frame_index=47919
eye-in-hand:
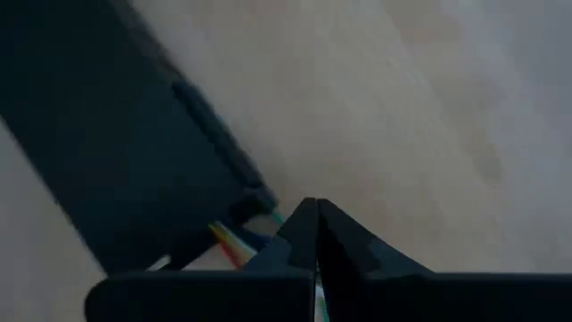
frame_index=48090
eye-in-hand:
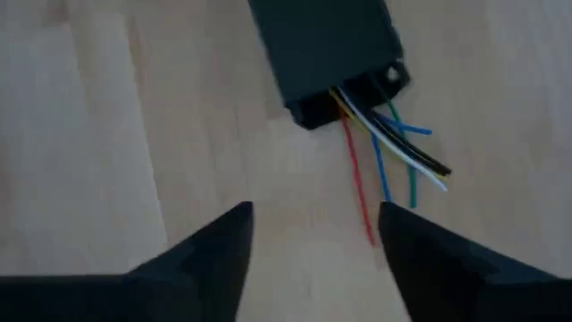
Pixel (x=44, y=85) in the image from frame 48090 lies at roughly 20.9 centimetres from the camera.
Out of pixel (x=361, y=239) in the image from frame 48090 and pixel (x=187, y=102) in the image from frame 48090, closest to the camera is pixel (x=361, y=239) in the image from frame 48090.
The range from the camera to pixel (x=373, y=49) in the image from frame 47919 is 14.5 centimetres.
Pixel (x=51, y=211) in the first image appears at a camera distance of 13.7 centimetres.
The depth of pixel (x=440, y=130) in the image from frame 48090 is 15.5 centimetres.
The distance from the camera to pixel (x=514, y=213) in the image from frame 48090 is 14.7 centimetres.
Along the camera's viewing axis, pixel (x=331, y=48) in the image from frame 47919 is 14.5 centimetres out.
